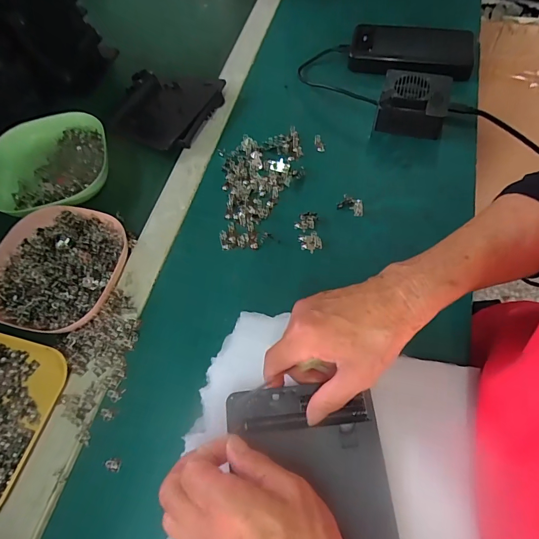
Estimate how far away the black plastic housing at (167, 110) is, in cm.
48.1
